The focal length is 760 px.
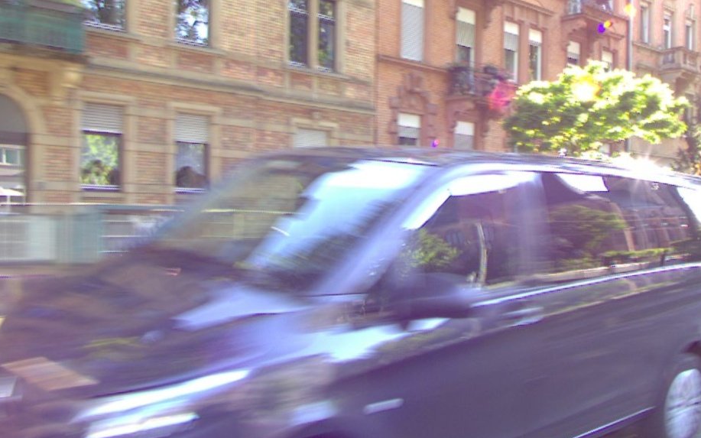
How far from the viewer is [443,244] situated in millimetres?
4262

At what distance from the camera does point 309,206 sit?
195 inches

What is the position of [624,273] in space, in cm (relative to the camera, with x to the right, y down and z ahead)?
(155, 30, 441)

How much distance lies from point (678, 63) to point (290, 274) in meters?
34.6

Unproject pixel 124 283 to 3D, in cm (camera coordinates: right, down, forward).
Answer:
(-94, 26, 310)

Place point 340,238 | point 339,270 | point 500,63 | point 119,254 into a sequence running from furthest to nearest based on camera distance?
point 500,63 → point 119,254 → point 340,238 → point 339,270

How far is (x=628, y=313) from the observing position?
442 centimetres

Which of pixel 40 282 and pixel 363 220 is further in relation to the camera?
pixel 40 282

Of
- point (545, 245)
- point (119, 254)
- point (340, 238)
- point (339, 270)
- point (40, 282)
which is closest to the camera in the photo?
point (339, 270)

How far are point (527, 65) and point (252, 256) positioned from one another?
2549 cm

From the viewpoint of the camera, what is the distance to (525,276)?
3724mm

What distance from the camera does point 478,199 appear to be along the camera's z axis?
4103 mm

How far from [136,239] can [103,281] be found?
2.84ft

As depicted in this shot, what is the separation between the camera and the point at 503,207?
397 centimetres

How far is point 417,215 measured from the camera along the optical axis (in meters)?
3.28

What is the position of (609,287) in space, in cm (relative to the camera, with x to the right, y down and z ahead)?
(140, 36, 422)

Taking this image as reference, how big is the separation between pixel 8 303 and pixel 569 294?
8.94 feet

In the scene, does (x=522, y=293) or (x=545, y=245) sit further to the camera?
(x=545, y=245)

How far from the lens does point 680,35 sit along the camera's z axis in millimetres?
35685

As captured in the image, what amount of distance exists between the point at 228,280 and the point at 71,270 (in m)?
0.92

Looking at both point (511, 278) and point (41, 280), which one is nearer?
point (41, 280)

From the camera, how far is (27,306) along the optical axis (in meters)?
3.15

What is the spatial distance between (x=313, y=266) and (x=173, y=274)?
0.59 metres
